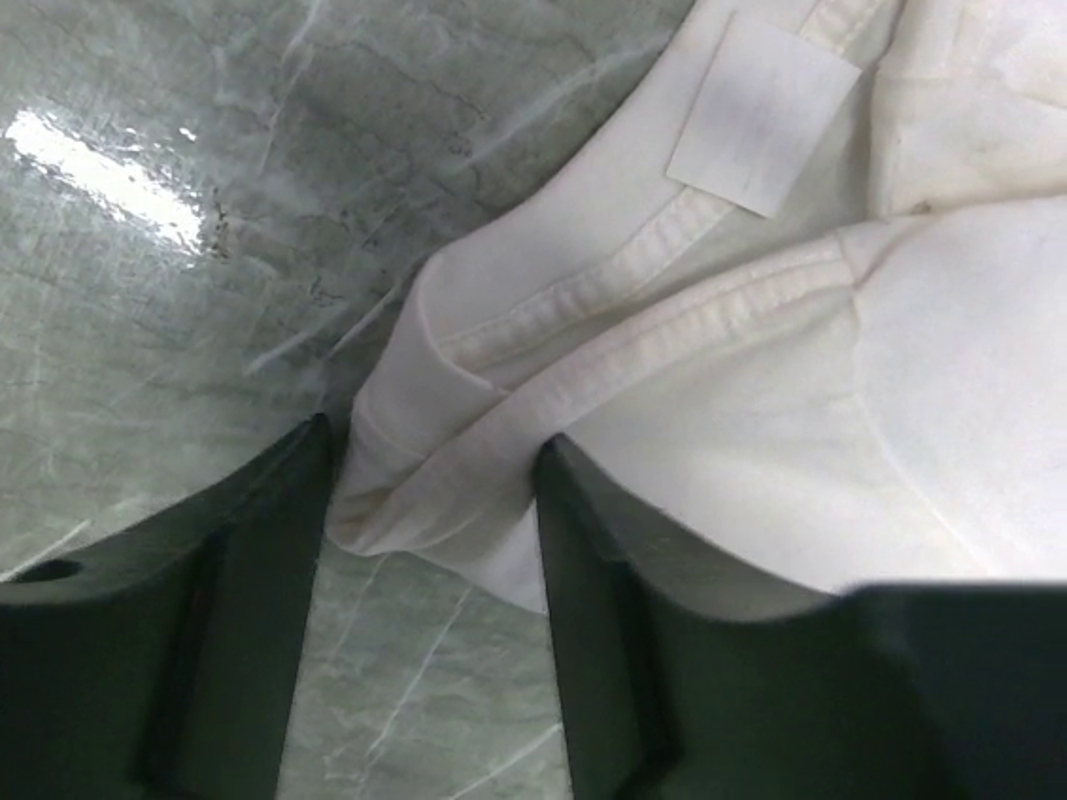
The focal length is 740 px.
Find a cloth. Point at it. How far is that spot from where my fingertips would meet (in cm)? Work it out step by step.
Where the fingertips would meet: pixel (430, 440), depth ≈ 14.9 cm
Cloth: pixel (561, 308), depth ≈ 14.4 cm
Ahead = object depth - fingertip depth = 14.4 - 14.9 = -0.5 cm
Right of the fingertips ≈ 2.6 cm
Down from the fingertips ≈ -2.6 cm
Distance = √(ahead² + right² + down²) = √((-0.5)² + 2.6² + (-2.6)²) = 3.7 cm
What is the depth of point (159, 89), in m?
0.122
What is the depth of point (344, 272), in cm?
14.0
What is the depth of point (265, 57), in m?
0.123
